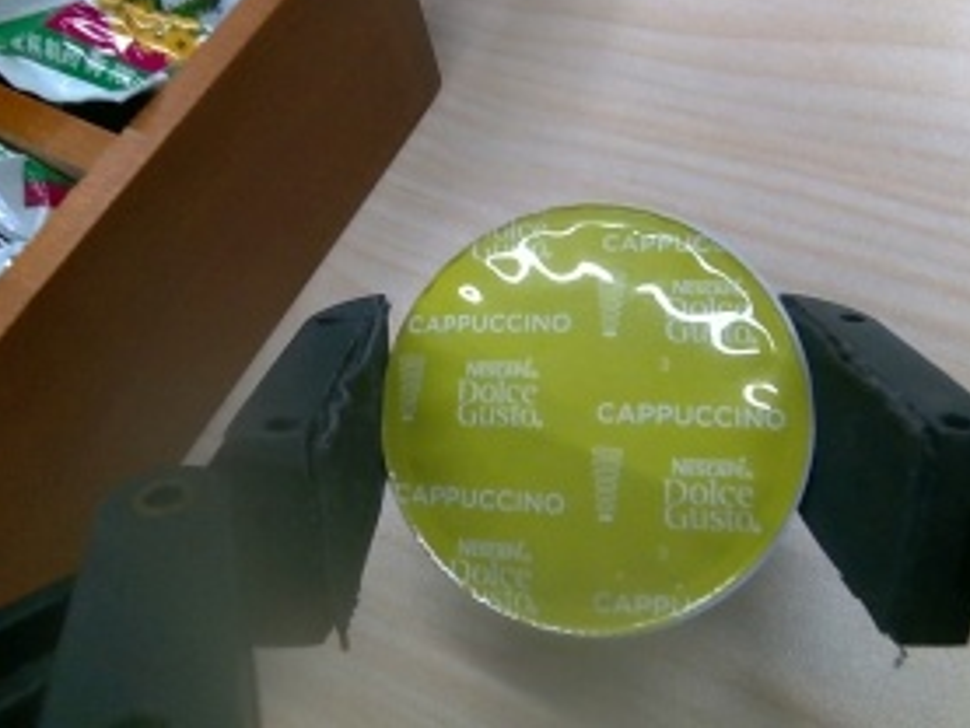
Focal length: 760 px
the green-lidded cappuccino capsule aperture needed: 47 millimeters.
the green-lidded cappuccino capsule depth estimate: 83 millimeters.
